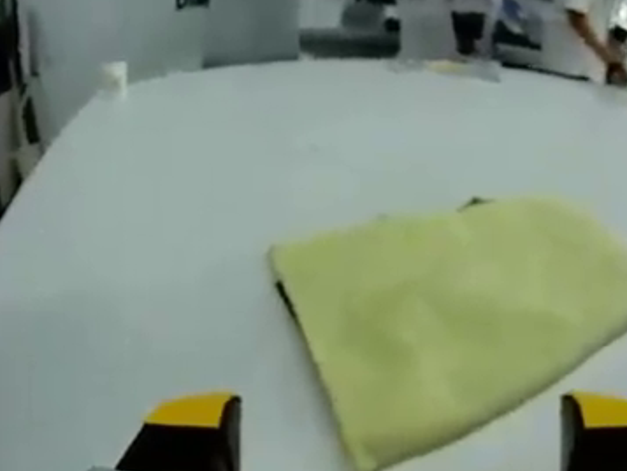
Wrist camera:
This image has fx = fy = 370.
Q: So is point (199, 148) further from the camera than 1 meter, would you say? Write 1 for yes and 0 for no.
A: 0
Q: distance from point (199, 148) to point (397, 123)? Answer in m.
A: 0.331 meters.
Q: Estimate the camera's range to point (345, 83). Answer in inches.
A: 31.8 inches.
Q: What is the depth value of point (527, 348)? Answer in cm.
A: 24.9 centimeters.
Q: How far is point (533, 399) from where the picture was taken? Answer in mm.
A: 217 millimeters.
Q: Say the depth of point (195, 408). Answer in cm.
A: 9.2 centimeters.
